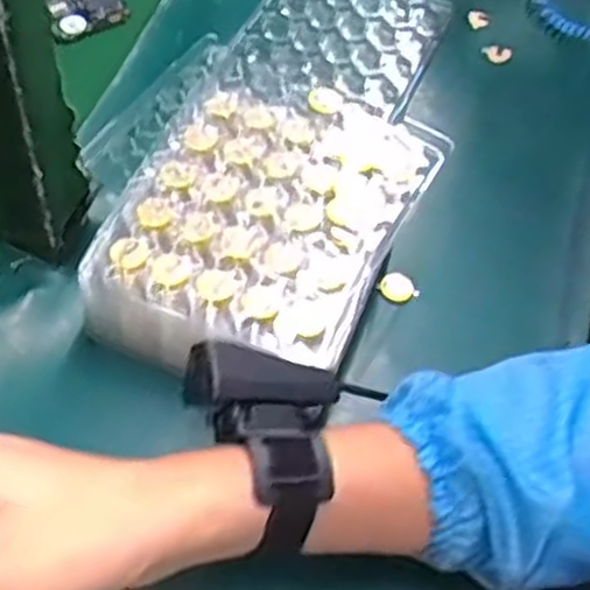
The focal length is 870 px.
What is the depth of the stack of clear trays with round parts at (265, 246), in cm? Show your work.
Opposite edges: (309, 110), (176, 370)
True span ~ 17.2 cm
Span in the image = sqrt((309 - 176)**2 + (370 - 110)**2) = 292 px
Distance = focal length * true span / span in the image = 870 * 17.2 / 292 = 51.2 cm
